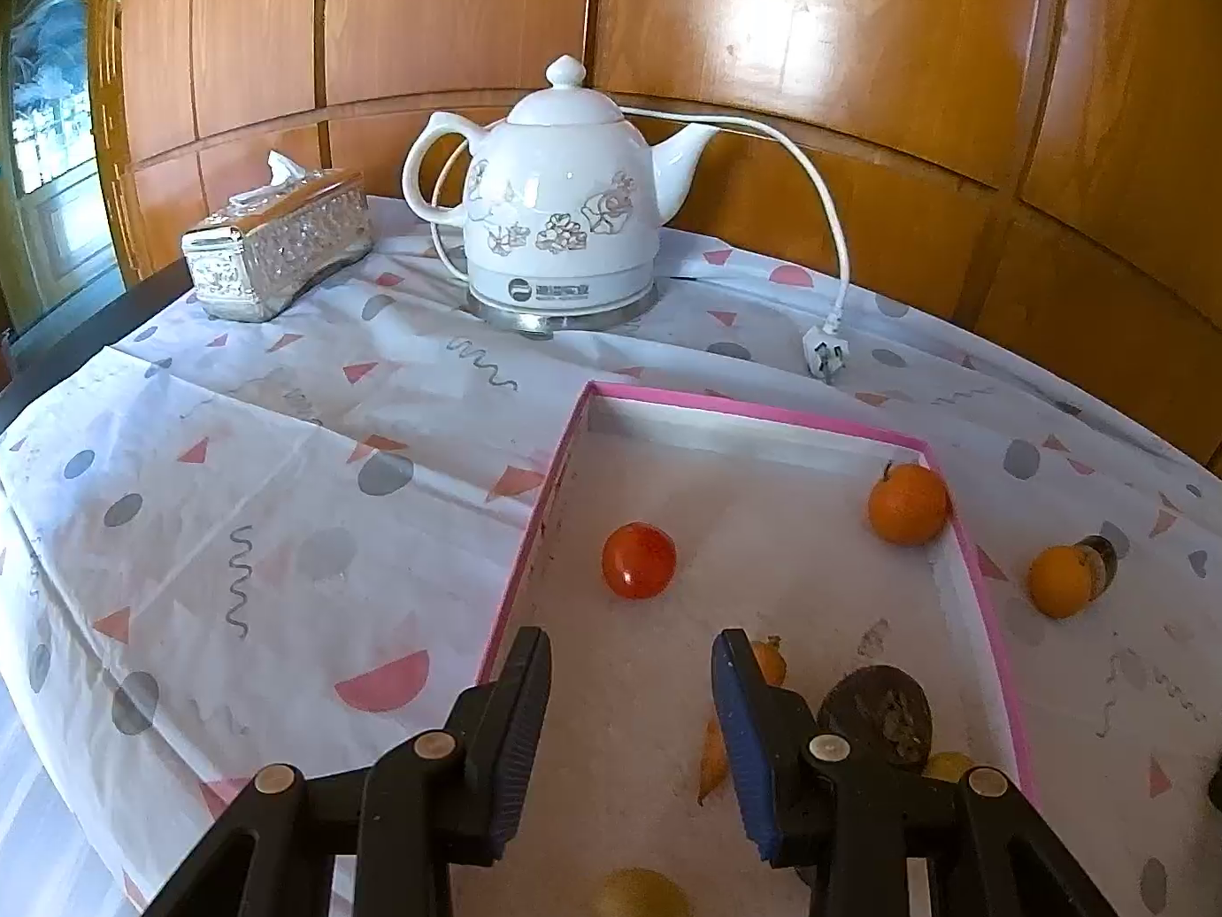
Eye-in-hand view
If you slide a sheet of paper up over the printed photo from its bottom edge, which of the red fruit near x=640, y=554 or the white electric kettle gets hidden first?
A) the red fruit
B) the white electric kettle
A) the red fruit
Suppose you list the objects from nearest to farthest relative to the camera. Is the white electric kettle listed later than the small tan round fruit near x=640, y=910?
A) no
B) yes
B) yes
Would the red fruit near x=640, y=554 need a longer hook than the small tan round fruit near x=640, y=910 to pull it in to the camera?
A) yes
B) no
A) yes
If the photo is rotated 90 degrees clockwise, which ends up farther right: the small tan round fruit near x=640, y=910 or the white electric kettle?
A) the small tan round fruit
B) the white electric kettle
B) the white electric kettle
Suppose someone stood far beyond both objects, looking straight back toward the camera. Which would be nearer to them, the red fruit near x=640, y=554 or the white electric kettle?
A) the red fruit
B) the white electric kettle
B) the white electric kettle
